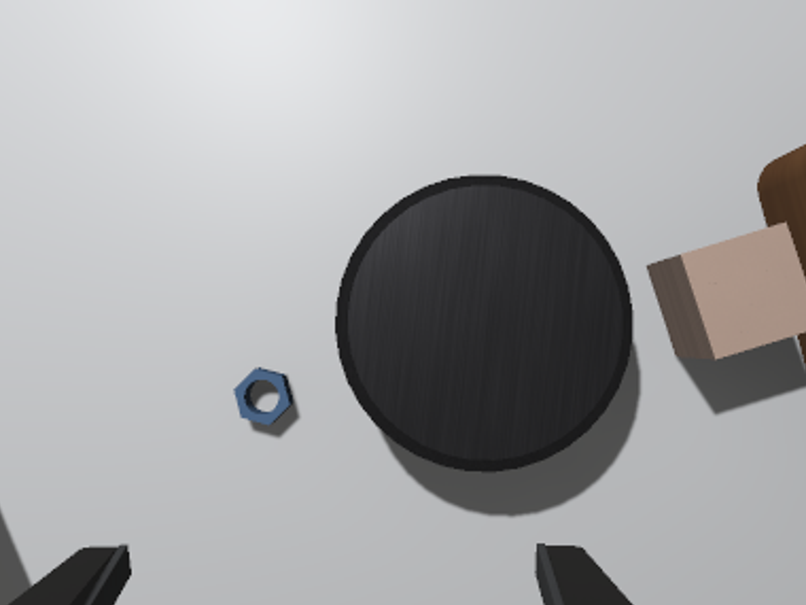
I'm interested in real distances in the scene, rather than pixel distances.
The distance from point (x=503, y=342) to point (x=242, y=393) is 85 mm.
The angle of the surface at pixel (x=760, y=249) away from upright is 90°.
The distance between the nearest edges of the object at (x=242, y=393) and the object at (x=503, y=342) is 22 mm.
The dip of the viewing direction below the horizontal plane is 87°.
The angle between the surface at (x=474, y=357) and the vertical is 90°.
